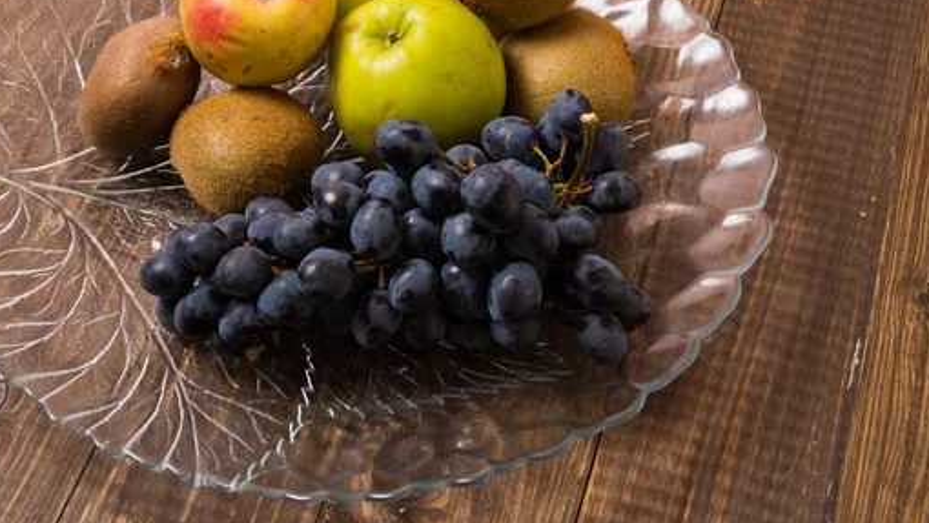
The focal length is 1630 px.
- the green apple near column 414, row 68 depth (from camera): 63.7 centimeters
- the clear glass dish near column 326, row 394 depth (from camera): 60.9 centimeters
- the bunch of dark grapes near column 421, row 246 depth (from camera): 57.9 centimeters
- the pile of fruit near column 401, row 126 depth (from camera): 58.8 centimeters
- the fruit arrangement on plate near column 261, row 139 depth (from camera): 63.4 centimeters
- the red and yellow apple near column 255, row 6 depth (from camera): 63.7 centimeters
